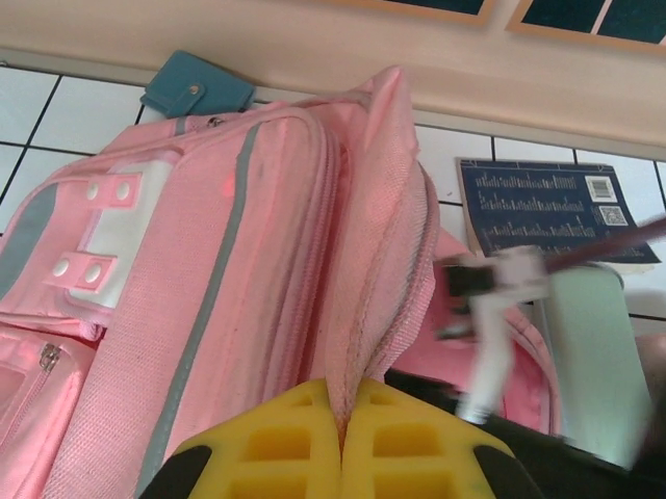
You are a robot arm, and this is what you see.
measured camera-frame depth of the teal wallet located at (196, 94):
444 millimeters
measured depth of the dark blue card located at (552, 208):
443 millimeters
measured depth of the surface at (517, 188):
448 millimeters
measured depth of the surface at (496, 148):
475 millimeters
